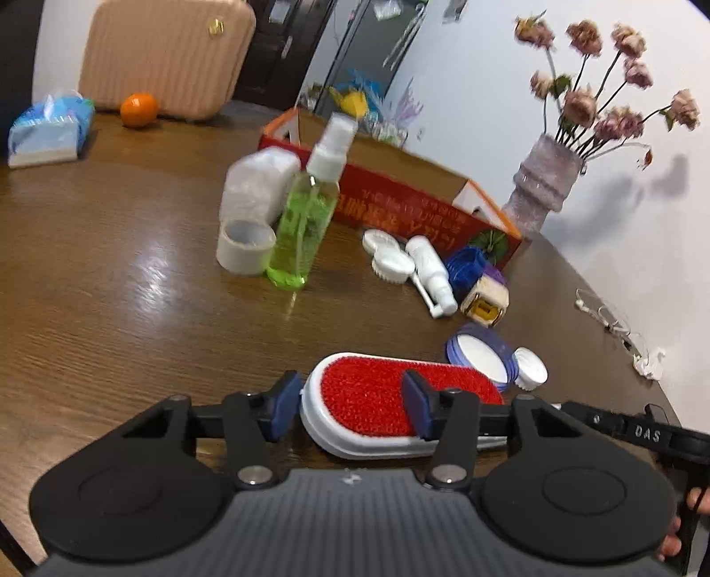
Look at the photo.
[INFO] breadth of the green spray bottle: 1.3 inches
[INFO] measured depth of the suitcase: 14.6 inches
[INFO] the green spray bottle depth: 8.1 inches
